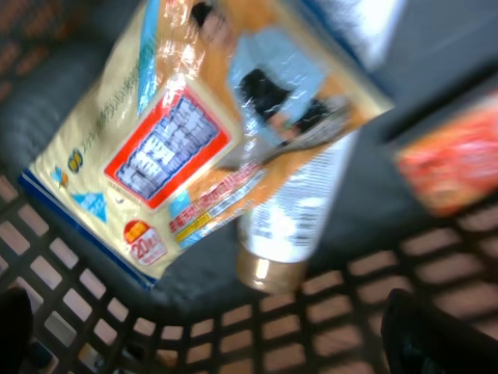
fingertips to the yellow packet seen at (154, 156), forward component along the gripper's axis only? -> 11.1 cm
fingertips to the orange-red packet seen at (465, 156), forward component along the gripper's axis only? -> 10.1 cm
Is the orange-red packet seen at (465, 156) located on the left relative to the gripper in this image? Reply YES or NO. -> NO
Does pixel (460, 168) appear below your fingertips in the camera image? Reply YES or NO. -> NO
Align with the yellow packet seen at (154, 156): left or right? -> left
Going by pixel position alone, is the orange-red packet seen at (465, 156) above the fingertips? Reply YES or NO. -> YES
